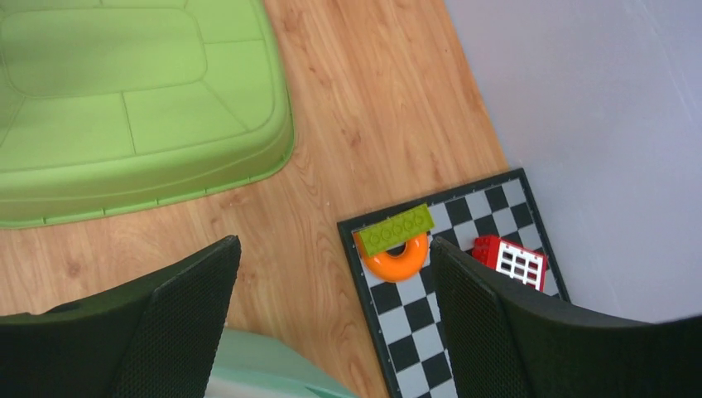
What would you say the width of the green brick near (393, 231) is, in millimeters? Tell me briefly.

Around 33 millimeters across.

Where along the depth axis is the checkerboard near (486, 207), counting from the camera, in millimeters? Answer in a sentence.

The camera is 512 millimeters from the checkerboard near (486, 207).

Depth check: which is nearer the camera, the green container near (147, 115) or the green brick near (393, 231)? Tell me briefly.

The green container.

